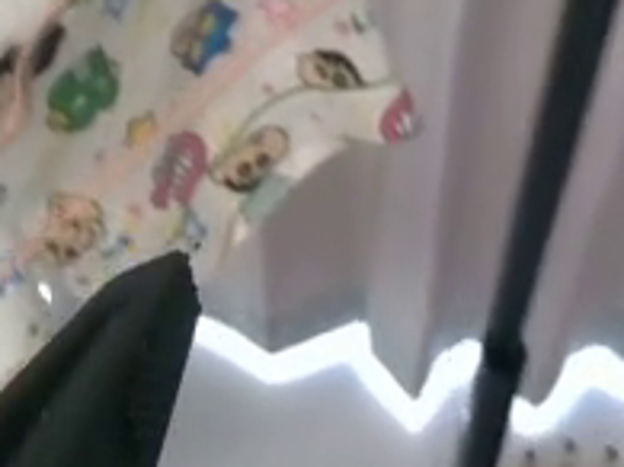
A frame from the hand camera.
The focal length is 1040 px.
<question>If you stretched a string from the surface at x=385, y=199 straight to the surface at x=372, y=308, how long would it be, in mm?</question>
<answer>About 198 mm.</answer>
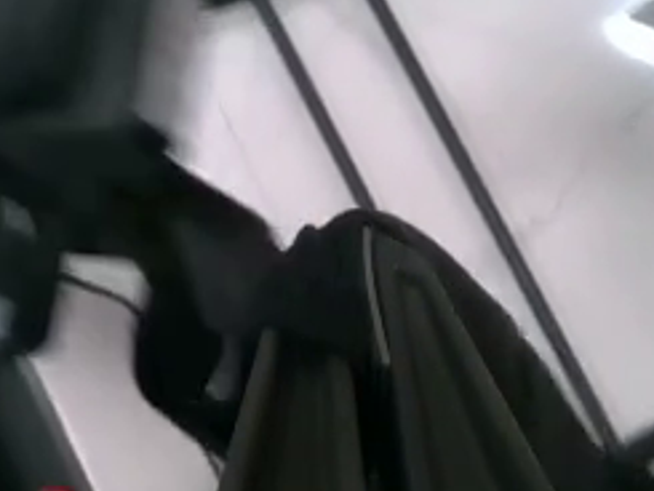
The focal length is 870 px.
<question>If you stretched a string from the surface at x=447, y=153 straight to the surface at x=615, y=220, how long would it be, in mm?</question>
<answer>About 230 mm.</answer>
